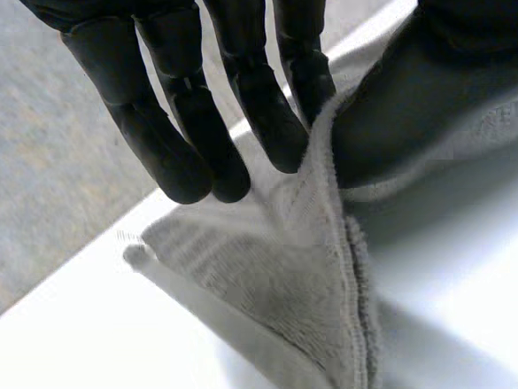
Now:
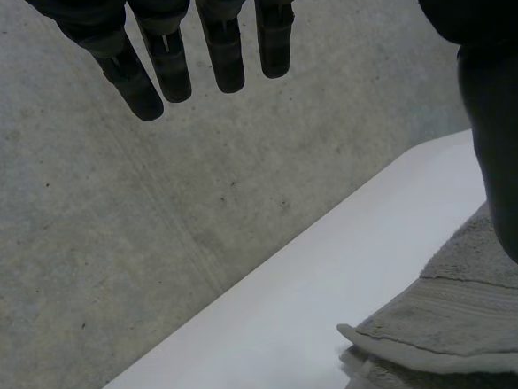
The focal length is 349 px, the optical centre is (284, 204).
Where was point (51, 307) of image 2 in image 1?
[82, 122]
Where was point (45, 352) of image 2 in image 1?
[85, 165]
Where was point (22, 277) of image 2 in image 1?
[46, 89]
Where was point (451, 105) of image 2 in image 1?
out of view
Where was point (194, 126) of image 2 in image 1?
out of view
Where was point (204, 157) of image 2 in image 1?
out of view
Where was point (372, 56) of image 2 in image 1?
out of view
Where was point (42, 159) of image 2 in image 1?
out of view
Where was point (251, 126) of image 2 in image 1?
out of view
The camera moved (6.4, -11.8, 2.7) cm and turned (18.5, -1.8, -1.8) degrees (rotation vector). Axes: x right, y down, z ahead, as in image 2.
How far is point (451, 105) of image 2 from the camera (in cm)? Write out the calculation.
Same point in image 1: out of view, so can't triangulate
Depth ≈ 107.1 cm
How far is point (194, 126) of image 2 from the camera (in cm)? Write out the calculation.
Same point in image 1: out of view, so can't triangulate
Depth ≈ 66.7 cm
